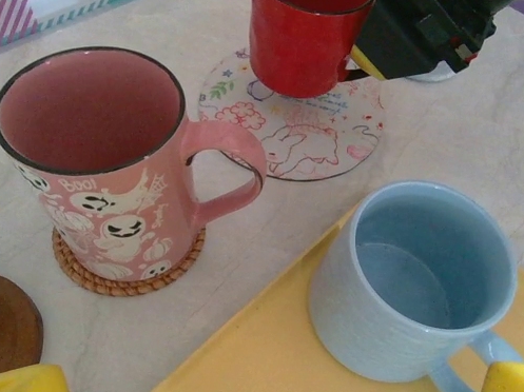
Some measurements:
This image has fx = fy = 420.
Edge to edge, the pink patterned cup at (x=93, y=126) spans 8.8 cm.
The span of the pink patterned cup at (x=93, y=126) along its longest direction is 12.8 cm.
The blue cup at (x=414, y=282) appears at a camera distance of 29.2 cm.
